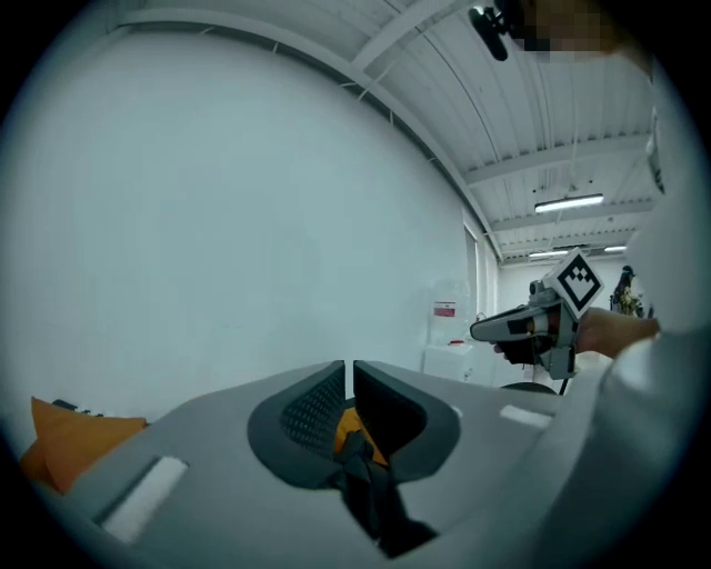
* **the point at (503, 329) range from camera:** 16.9 cm
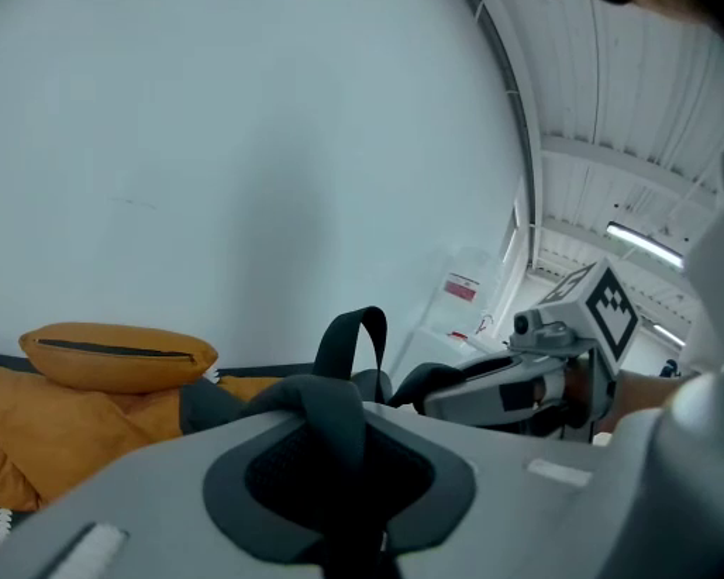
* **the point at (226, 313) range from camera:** 46.1 cm
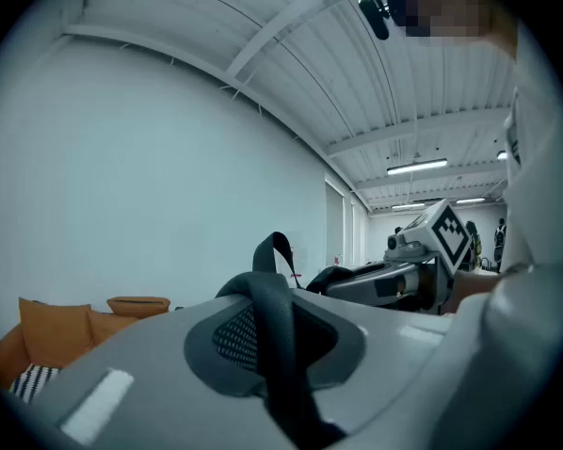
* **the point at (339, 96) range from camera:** 135.8 cm
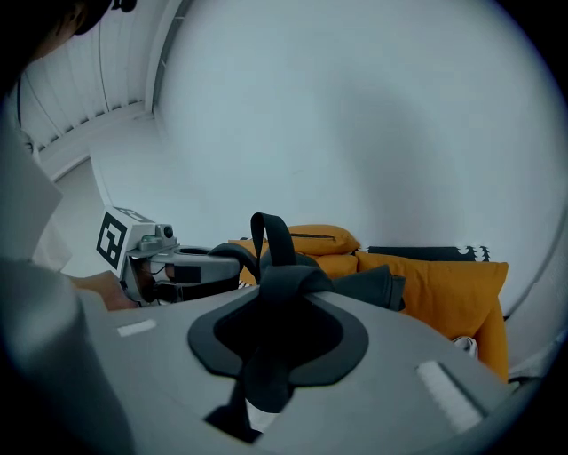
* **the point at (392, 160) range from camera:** 32.5 cm
